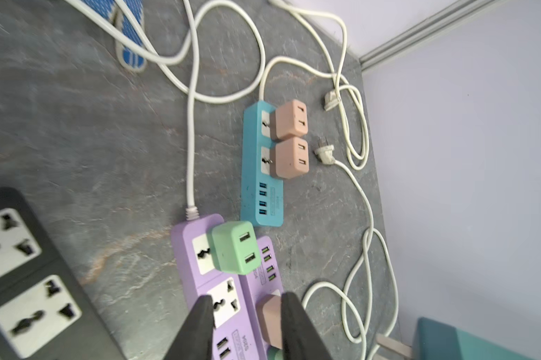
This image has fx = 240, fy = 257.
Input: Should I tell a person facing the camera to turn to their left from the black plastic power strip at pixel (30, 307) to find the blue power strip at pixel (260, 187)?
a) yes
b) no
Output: a
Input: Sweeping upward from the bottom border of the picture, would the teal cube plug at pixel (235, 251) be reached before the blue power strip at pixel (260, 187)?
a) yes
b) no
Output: a
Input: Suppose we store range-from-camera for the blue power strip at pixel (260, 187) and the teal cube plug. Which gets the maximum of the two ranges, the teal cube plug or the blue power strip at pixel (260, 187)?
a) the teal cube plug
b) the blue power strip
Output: b
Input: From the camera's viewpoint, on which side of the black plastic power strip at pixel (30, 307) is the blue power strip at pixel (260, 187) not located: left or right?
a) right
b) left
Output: b
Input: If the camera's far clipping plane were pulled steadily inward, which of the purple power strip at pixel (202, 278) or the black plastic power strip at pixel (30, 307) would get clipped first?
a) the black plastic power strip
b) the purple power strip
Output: b
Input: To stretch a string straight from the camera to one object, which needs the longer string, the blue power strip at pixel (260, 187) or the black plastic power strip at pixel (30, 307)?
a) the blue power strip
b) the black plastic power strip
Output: a
